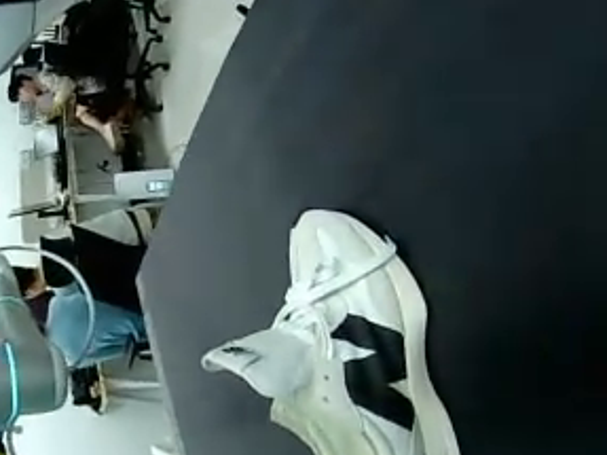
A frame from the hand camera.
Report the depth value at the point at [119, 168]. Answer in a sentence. Relative to the camera, the point at [119, 168] sits at a depth of 3593mm.
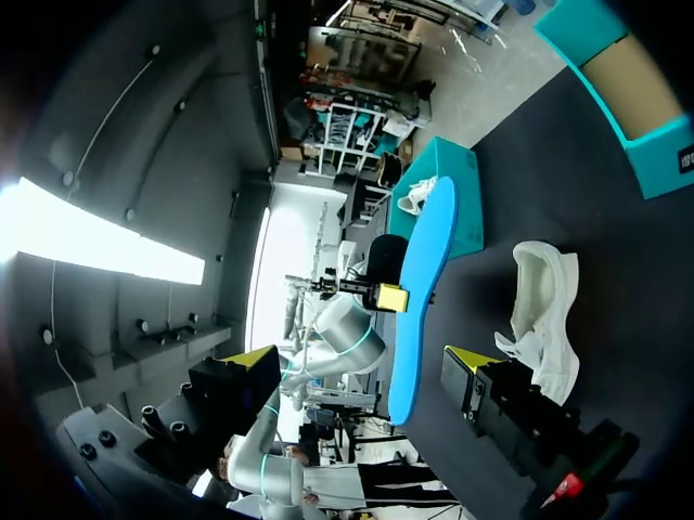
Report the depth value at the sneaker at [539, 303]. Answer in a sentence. Relative to the camera, the sneaker at [539, 303] sits at a depth of 289mm.
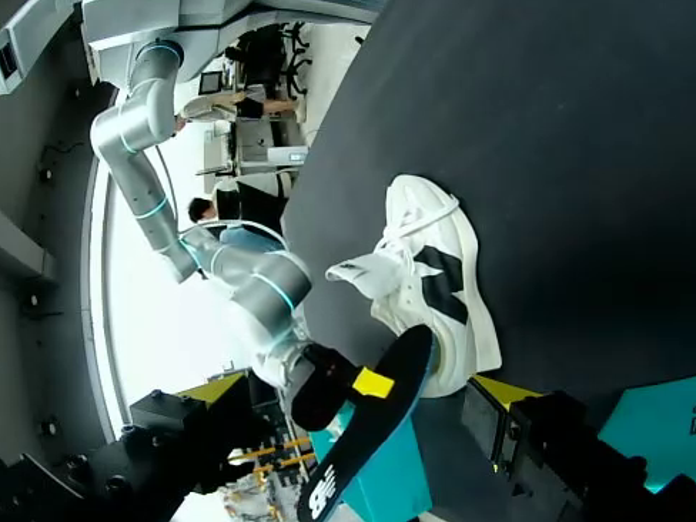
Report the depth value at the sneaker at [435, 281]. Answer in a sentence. Relative to the camera, the sneaker at [435, 281] sits at a depth of 326mm.
